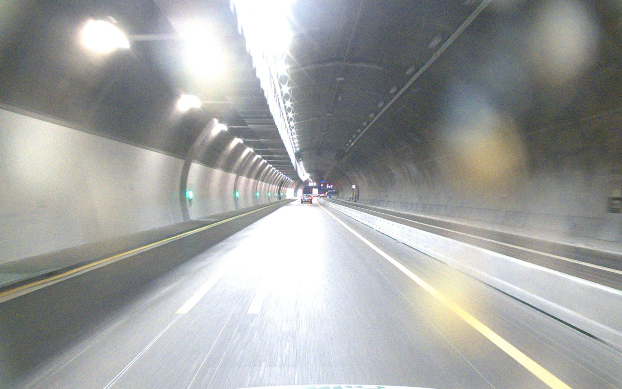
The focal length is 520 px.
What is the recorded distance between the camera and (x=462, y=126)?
29.8 meters

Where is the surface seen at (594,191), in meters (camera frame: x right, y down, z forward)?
(10.17, -0.01, 19.13)

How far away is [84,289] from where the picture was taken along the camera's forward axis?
8417mm

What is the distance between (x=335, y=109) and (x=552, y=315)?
121 ft

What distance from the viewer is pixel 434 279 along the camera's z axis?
958cm

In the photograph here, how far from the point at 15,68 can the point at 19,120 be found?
1.35 metres

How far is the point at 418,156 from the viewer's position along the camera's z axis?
4381 cm

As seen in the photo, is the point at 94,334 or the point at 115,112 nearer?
the point at 94,334

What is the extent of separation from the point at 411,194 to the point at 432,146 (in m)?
14.4

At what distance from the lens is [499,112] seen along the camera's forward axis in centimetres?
2421

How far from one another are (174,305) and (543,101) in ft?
57.1

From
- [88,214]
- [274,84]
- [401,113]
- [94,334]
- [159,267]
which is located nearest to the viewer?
[94,334]

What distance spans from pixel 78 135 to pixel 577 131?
55.2 feet

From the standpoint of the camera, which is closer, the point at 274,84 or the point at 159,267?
the point at 159,267

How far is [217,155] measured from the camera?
110ft

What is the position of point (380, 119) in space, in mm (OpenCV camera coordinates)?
(5179, -5520, 42384)

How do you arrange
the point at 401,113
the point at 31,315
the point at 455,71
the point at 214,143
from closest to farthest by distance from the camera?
the point at 31,315 → the point at 455,71 → the point at 214,143 → the point at 401,113

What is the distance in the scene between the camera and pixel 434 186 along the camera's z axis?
42.6 metres

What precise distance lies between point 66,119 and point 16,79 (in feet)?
8.90

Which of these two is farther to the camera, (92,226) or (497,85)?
(497,85)

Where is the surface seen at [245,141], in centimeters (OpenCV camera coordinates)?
(-533, -354, 3919)

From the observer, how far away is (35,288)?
8.54m

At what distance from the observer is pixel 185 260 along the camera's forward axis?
12290 mm
